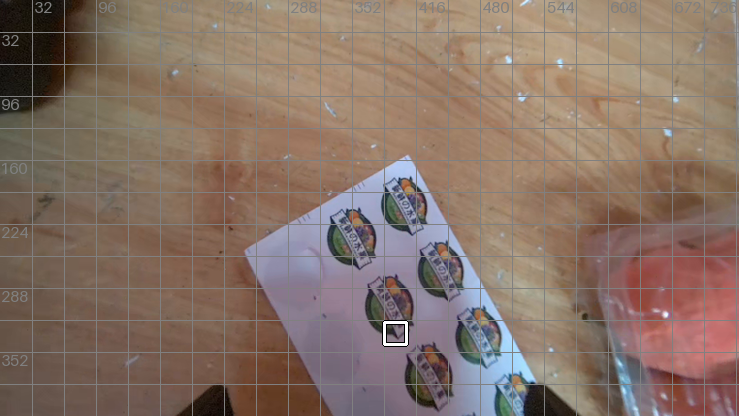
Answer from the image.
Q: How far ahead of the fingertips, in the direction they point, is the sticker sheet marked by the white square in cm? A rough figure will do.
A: 3 centimeters forward.
